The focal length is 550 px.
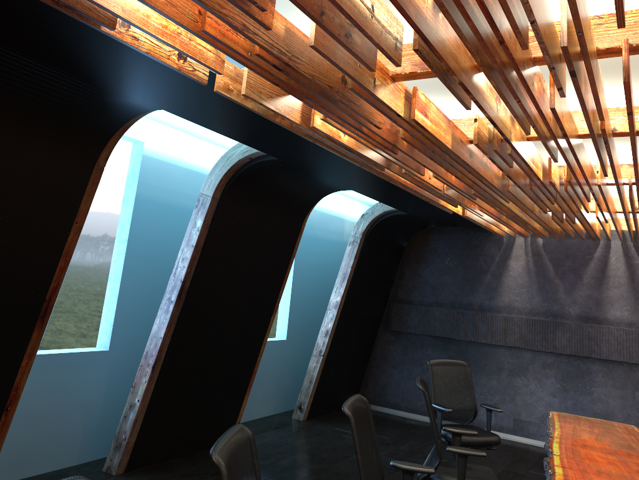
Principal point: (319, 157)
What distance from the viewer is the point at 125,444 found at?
5.15 m

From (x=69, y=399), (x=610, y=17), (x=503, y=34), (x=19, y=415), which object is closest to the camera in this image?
(x=503, y=34)

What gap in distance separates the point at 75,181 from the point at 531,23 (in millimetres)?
3404

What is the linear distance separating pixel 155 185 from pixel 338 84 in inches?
154

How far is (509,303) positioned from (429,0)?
7.22 metres

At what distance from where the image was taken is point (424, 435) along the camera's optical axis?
7698mm

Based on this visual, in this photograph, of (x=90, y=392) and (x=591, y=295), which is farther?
(x=591, y=295)

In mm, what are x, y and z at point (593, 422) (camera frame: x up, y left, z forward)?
(-2710, -2809, 5617)

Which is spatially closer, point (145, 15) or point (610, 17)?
point (145, 15)

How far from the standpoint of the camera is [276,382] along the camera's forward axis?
8141 mm

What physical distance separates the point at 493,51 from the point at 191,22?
128 cm

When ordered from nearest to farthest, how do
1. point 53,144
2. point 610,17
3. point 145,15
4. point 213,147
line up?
point 145,15 → point 610,17 → point 53,144 → point 213,147

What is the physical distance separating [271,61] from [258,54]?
97 millimetres

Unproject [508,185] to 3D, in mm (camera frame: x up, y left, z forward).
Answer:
(-252, -1728, 5009)

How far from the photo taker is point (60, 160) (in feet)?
13.0

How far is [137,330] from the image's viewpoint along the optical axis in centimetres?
599

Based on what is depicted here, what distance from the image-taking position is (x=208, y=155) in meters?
7.05

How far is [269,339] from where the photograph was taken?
8.27 metres

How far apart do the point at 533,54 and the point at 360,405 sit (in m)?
2.42

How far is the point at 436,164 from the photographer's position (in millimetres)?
4568

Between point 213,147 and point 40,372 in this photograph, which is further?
point 213,147

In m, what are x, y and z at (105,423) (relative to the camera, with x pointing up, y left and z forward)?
(-2.71, 2.19, 5.59)

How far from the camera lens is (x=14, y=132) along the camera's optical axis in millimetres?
3642
